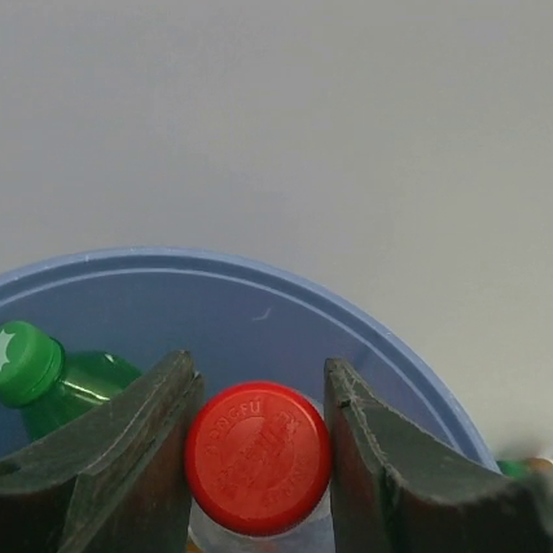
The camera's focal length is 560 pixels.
[request] When the gripper slides sideways to push the green bottle at (45,382), which side of the gripper trails, left or right, from the camera's view?
[A] left
[B] right
[reply] [B] right
[request] Moving the red cap at (259,438) and the green bottle at (45,382) only sideways so that one eclipses the other as seen from the camera, which gets eclipsed, the green bottle at (45,382) or the red cap at (259,438)?
[A] the green bottle
[B] the red cap
[reply] [A] the green bottle
[request] To find the blue bin at (141,302) in a copy of this photo rotated 180 degrees, should you look on the right or left?
[A] right
[B] left
[reply] [A] right
[request] Suppose the green bottle at (45,382) was accidentally set down in the red cap at (259,438)'s spot. To return it, should it go right or left in this view?
[A] left
[B] right
[reply] [A] left
